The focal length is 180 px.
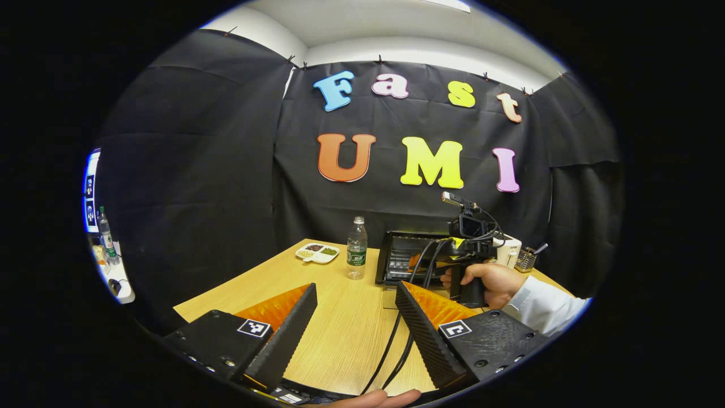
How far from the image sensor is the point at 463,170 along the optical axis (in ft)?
2.652

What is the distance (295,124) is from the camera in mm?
854

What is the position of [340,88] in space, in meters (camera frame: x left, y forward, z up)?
(0.115, 0.845, 0.802)

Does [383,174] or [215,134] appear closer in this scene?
[215,134]

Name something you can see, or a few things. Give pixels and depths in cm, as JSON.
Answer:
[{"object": "table", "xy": [339, 328], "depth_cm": 28.6}]

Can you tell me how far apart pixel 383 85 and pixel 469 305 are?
3.878 ft

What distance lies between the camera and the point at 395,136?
867 millimetres

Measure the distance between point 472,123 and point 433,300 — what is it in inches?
42.87

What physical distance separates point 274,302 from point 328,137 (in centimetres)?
92.7

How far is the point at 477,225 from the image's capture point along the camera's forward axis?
0.307m

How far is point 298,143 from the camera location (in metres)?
0.867

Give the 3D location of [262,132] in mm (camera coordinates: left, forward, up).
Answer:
(485, 731, 425)

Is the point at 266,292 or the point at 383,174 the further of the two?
the point at 383,174

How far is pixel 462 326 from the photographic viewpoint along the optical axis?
0.200 ft

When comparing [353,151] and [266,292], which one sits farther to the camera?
[353,151]

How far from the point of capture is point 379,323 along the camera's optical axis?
1.018ft

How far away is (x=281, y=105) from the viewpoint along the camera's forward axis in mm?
830

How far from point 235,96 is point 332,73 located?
2.049 feet
